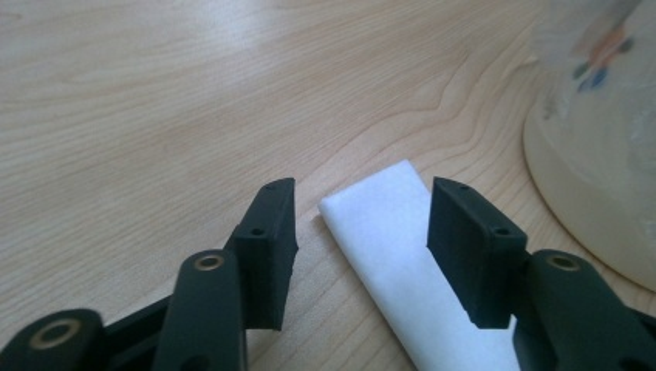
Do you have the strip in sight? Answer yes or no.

Yes

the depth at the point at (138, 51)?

About 158 mm

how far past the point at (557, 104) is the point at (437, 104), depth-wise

About 28 mm

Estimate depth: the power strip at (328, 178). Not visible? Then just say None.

None

